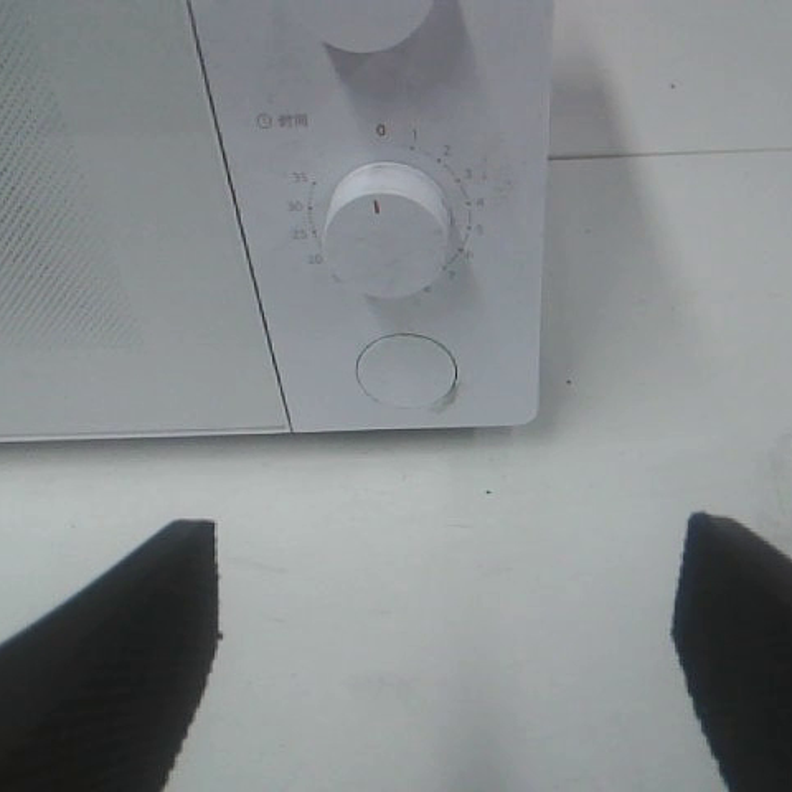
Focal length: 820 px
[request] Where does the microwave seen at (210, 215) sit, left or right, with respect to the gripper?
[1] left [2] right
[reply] 1
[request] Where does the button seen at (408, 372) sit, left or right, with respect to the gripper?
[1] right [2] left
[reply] 2
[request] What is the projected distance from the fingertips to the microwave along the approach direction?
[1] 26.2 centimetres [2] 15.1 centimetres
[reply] 2
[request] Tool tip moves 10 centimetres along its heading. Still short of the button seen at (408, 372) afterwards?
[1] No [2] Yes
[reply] 2
